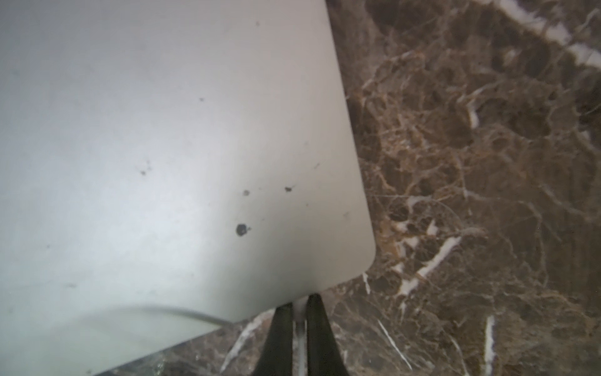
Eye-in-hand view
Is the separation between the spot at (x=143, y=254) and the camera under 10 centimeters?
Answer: Yes.
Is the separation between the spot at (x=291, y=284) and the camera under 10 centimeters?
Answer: Yes.
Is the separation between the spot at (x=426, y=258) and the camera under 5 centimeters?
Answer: No.
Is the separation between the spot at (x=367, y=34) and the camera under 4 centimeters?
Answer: No.
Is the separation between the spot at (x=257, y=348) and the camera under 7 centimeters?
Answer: No.
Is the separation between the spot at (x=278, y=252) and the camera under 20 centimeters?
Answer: Yes.
